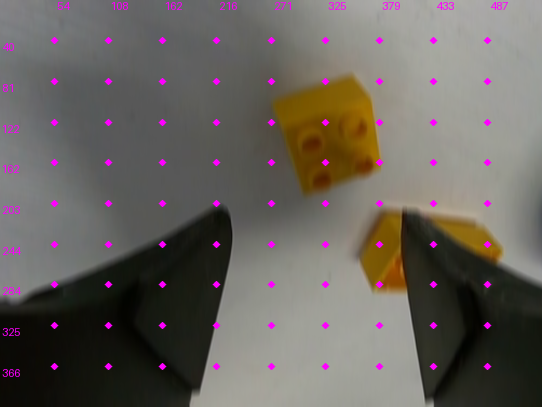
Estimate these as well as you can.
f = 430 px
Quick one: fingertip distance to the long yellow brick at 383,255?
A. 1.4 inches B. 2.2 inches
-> B
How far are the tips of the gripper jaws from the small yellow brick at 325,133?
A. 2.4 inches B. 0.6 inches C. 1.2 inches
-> C
